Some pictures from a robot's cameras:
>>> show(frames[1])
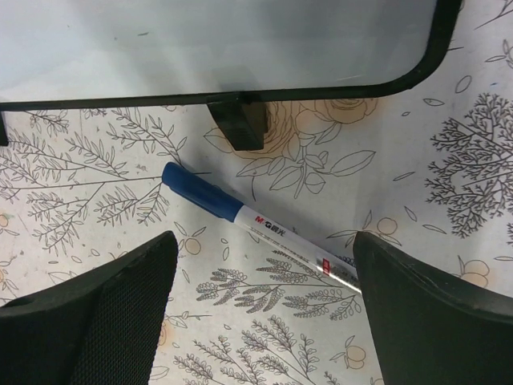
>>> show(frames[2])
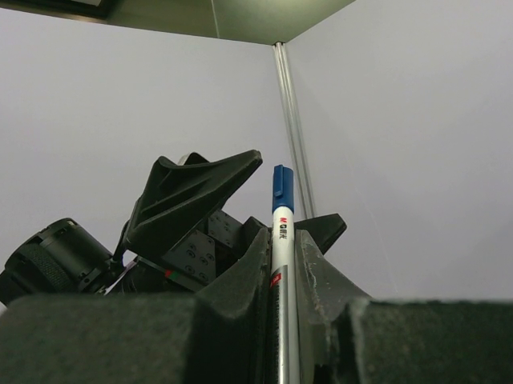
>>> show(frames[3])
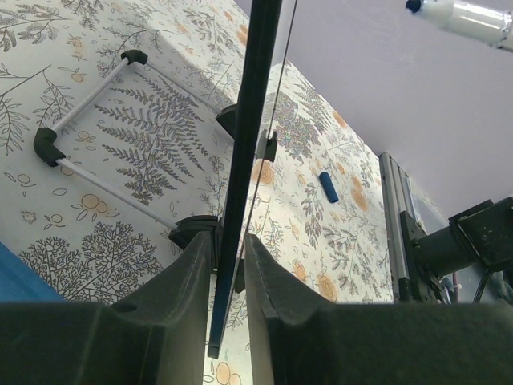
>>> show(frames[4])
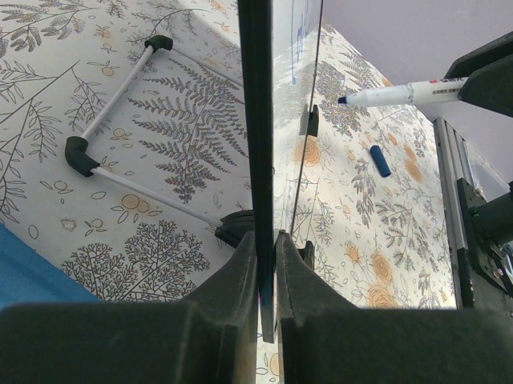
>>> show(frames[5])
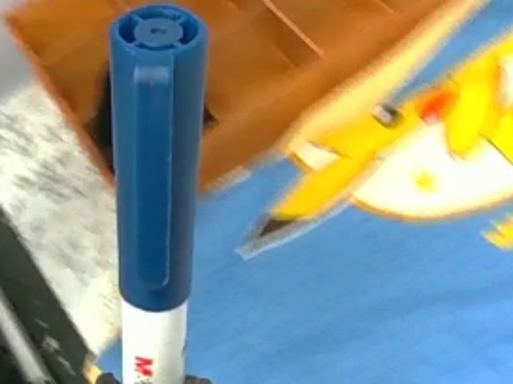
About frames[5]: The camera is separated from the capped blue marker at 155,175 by 4.1 inches.
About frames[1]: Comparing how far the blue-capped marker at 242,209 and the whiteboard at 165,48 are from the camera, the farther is the blue-capped marker.
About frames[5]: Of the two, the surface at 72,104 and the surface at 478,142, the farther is the surface at 72,104.
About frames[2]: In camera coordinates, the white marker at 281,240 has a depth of 5.4 inches.
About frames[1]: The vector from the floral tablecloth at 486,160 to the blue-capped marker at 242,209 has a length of 4.2 inches.
